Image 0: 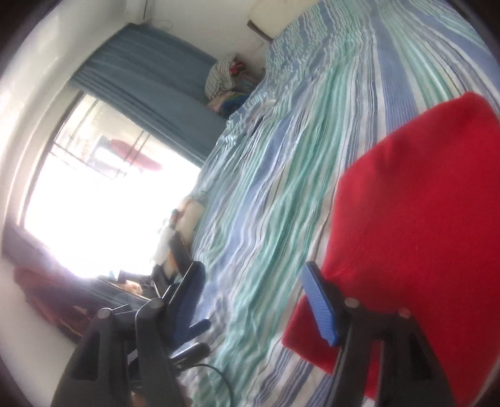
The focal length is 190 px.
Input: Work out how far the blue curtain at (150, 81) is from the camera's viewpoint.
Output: Maybe 1341 millimetres.
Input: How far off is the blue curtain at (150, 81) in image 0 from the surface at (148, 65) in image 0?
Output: Estimated: 304 millimetres.
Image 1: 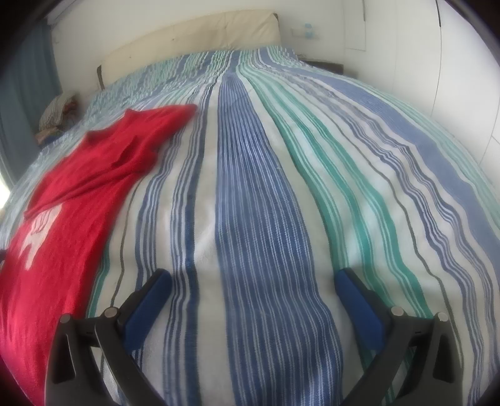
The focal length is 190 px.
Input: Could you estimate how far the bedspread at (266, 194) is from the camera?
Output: Looks like 126 millimetres.
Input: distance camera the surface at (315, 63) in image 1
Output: The depth is 999 millimetres.
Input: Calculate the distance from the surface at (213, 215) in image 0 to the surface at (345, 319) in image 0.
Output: Roughly 457 millimetres in a straight line.
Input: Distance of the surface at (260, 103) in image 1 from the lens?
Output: Estimated at 243 millimetres.
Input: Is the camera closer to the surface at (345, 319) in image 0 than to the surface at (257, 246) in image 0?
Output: yes
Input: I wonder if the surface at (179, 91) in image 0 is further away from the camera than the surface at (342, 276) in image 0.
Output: yes
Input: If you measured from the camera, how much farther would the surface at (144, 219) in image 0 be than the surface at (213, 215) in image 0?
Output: By about 1599 millimetres.
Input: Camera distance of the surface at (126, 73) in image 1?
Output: 1028 millimetres from the camera.
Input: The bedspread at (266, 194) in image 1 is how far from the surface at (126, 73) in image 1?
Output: roughly 1834 millimetres
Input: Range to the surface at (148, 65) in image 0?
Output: Somewhere near 1346 millimetres.
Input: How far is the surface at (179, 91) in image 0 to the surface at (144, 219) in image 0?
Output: Close to 1522 millimetres.
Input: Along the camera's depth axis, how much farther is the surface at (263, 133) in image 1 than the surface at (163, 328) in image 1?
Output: It's 111 millimetres farther away.
